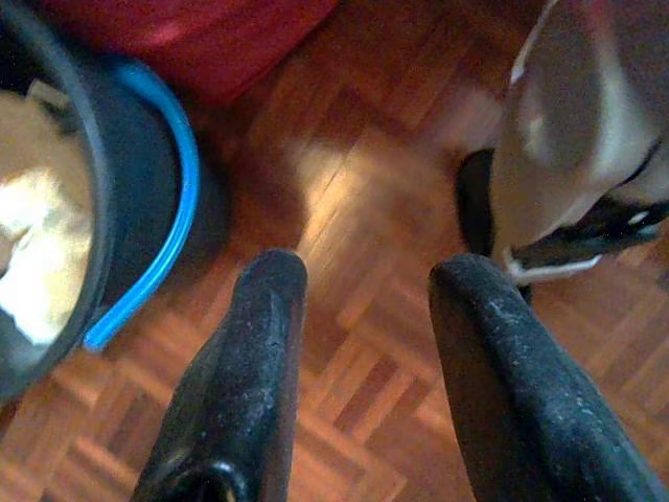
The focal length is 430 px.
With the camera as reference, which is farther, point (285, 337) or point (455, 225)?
point (455, 225)

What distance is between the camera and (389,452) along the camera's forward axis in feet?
1.816

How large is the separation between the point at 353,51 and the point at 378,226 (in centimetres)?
21.1

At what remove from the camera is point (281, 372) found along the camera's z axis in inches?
2.40

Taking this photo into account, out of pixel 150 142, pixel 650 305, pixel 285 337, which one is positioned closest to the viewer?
pixel 285 337

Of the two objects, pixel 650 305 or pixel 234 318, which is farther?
pixel 650 305

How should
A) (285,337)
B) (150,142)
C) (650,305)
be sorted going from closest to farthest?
(285,337) → (150,142) → (650,305)

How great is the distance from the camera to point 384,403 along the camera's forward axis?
21.61 inches

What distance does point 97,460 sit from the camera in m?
0.620

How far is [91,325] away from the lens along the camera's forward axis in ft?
0.891

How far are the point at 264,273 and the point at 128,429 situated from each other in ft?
2.137

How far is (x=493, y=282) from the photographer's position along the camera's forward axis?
0.079 meters

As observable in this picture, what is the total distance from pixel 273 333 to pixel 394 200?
18.35 inches

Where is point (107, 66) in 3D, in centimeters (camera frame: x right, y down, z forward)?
(-18.7, -14.7, 34.2)

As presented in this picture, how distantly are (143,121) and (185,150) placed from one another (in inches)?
1.47

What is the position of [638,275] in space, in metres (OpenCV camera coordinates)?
(0.354, 0.034, 0.489)

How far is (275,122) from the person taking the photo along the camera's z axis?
52.7 cm

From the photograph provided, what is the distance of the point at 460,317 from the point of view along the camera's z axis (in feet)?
0.259

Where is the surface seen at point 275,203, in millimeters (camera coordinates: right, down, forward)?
(-78, -56, 542)

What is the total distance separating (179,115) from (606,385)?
56.0cm

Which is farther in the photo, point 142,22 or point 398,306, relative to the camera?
point 398,306

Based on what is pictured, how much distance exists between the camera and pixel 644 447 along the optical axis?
50.8cm

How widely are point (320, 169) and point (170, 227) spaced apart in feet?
0.774
